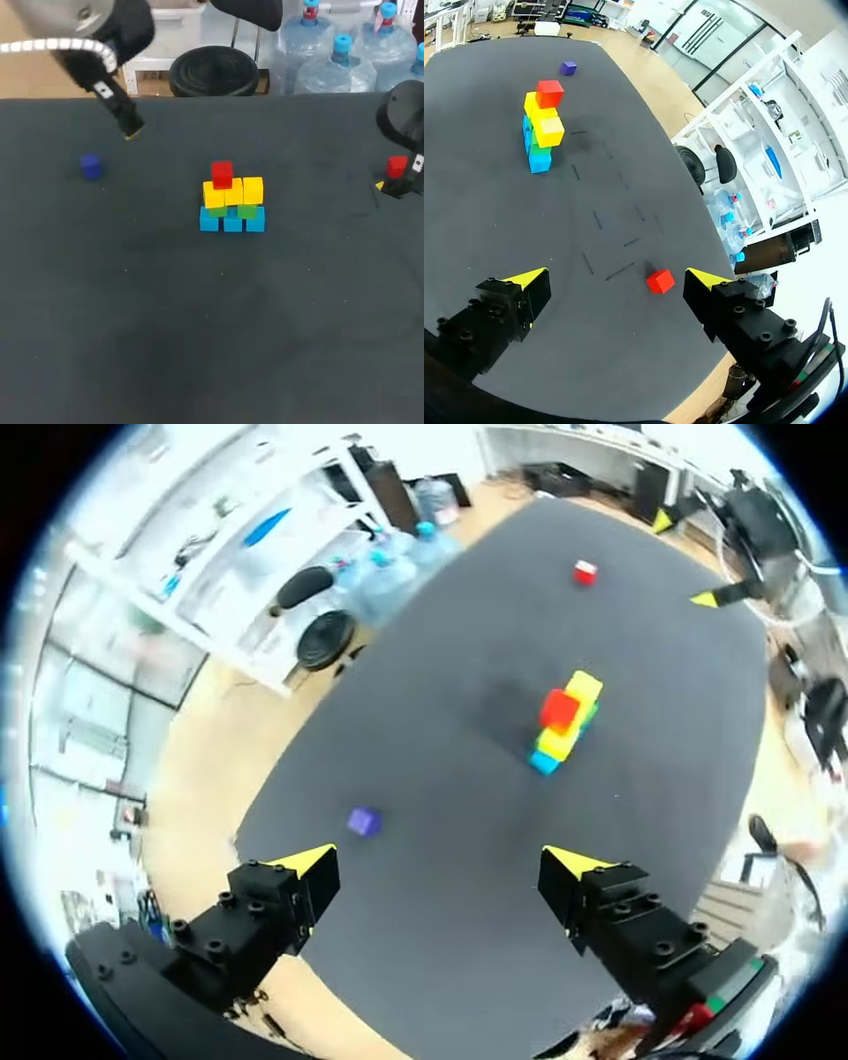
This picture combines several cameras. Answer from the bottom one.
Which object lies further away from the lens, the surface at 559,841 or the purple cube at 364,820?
the purple cube at 364,820
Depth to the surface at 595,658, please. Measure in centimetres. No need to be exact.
35 cm or so.
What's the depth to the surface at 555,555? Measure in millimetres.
Approximately 420 mm.
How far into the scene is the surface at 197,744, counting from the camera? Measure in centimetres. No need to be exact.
Estimated at 174 cm.
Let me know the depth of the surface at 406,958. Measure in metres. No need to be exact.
It's about 0.31 m away.
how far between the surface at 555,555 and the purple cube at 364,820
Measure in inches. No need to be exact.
Just about 23 in.
